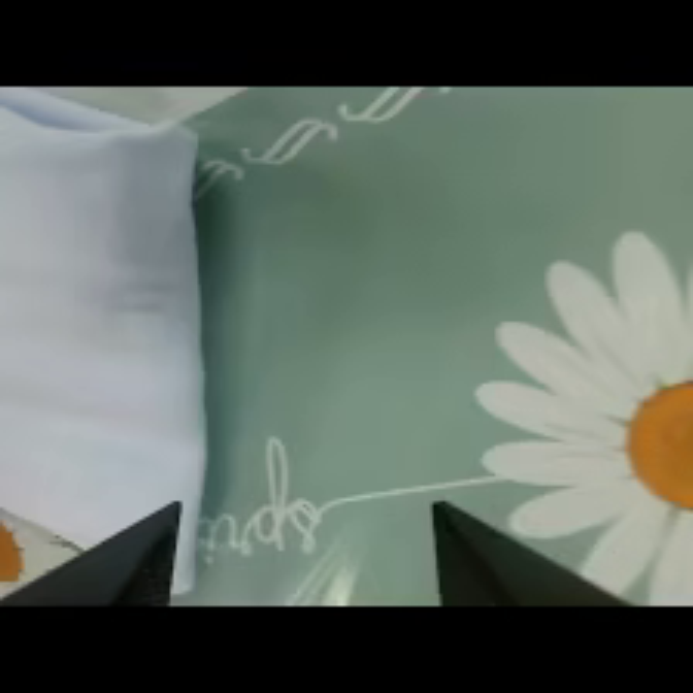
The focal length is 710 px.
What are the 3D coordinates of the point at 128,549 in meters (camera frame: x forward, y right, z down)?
(0.158, -0.038, 0.036)

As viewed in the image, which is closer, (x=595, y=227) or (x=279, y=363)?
(x=595, y=227)

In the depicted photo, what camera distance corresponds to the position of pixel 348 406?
9.08 inches

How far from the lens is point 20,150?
0.260 metres

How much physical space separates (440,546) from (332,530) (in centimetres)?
6.5

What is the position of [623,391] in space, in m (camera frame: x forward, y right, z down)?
(0.190, 0.086, 0.001)

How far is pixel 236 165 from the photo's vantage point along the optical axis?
22.5 centimetres

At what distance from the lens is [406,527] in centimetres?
23.2

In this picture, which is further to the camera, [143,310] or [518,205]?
[143,310]

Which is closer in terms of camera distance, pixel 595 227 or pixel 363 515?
pixel 595 227

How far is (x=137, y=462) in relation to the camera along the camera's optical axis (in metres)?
0.285

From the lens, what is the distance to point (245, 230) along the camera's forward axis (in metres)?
0.230

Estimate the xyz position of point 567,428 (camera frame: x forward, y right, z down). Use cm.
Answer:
(20.0, 7.5, 1.2)

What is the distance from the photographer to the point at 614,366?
0.190m

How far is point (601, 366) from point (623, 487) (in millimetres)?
35

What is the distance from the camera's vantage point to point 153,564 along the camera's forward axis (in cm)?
16.7

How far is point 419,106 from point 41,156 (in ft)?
0.462

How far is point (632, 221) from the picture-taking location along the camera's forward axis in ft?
0.589

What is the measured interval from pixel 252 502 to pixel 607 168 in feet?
0.523
